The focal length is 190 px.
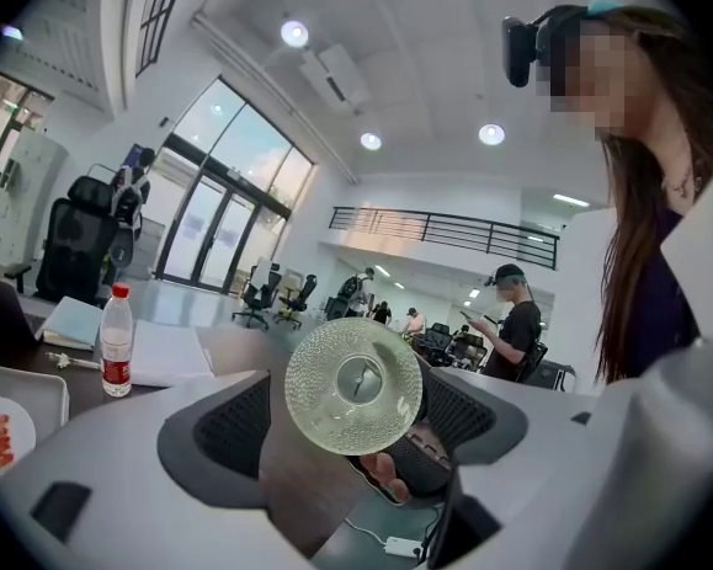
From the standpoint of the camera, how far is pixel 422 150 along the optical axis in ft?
13.210

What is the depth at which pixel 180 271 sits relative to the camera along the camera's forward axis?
2856 millimetres

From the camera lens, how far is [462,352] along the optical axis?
279.9 centimetres

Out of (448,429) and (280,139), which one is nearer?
(448,429)

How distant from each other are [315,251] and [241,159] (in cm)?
309.1

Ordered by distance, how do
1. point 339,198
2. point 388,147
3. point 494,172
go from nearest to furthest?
1. point 494,172
2. point 388,147
3. point 339,198

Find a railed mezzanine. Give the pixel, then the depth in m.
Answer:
(447, 230), 3.977 m

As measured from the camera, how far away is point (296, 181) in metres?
4.517

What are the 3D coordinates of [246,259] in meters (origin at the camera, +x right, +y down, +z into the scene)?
(-2.618, -0.611, 4.028)

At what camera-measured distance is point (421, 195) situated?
4440 millimetres

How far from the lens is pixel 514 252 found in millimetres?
3226

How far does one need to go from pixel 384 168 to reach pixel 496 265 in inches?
157.84

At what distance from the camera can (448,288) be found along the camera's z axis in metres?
4.815

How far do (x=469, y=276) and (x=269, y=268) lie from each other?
4007 mm

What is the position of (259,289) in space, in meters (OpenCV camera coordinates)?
(-1.509, 0.083, 2.687)

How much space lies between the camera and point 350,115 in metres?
3.659

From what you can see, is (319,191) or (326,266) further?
(326,266)

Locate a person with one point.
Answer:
(514,325)

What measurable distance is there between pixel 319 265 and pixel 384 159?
3.699 m
